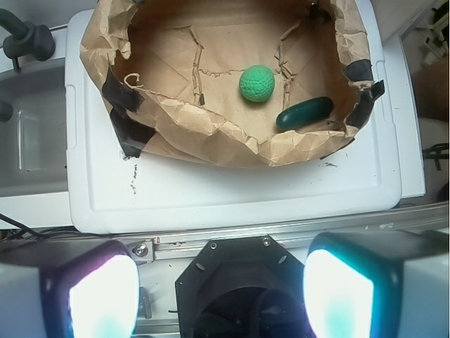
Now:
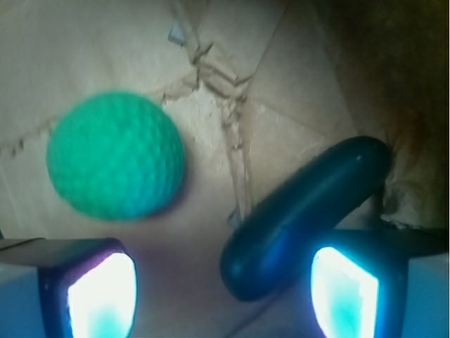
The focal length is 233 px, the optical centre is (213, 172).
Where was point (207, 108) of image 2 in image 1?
[280, 80]
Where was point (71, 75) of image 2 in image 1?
[241, 58]
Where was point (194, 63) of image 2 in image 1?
[280, 65]
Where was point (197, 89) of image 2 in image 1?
[279, 73]
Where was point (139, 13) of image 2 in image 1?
[267, 46]
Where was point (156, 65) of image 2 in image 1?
[268, 63]
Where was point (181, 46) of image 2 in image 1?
[277, 59]
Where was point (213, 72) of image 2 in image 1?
[285, 70]
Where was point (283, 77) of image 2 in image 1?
[306, 76]
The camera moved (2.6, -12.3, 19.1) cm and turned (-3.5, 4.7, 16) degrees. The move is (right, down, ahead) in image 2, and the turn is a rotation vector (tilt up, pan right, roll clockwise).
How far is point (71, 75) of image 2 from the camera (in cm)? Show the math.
Same point in image 1: (241, 58)
Lens distortion: too large to triangulate
Depth ~ 9.0 cm
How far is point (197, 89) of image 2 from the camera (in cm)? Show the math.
Same point in image 1: (279, 73)
Lens distortion: small
With the camera's turn undone = (279, 73) rotated by (3.5, -4.7, -16) degrees = (229, 45)
Disparity in y = 45 - 89 = -44 px
Pixels from centre = 45 - 172 = -127 px
Depth = (focal length * move down - pixels from centre * move ahead) / disparity = (233 * (-12.3) - (-127) * 19.1) / (-44) = (-2865.9 - (-2425.7)) / (-44) = -440.2 / (-44) = 10.0 cm
